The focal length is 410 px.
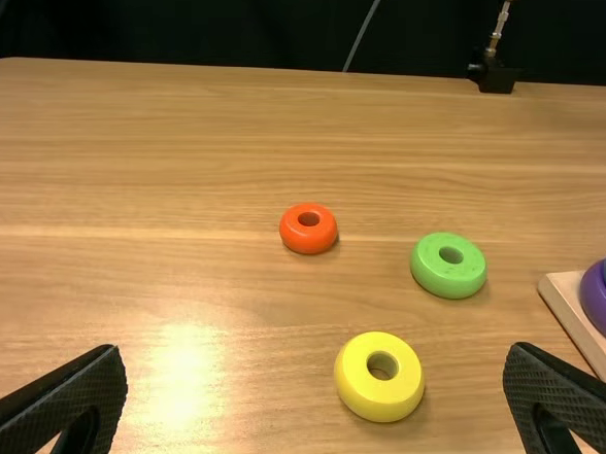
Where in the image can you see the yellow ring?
(378,405)

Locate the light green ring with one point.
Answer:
[448, 281]

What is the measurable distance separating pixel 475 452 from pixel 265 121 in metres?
0.368

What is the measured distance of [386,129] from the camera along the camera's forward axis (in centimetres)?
45.7

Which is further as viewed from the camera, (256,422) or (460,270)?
(460,270)

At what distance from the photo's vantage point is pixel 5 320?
0.246 metres

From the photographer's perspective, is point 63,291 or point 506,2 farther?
point 506,2

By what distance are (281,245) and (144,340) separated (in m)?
0.116

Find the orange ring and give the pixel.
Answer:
[307, 241]

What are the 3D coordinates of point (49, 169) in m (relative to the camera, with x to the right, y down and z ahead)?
(-0.229, -0.052, 0.366)

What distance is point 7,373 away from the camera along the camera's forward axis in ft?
0.723

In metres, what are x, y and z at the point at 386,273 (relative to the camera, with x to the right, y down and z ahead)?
(0.061, 0.034, 0.290)

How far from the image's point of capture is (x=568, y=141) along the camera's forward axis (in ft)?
1.510

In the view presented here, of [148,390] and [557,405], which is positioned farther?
[148,390]

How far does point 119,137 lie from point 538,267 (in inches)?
15.89

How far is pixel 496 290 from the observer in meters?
0.282

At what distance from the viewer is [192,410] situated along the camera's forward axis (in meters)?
0.210

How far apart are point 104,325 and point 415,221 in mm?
242

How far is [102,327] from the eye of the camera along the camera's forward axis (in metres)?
0.245

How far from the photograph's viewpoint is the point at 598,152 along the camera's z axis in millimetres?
443
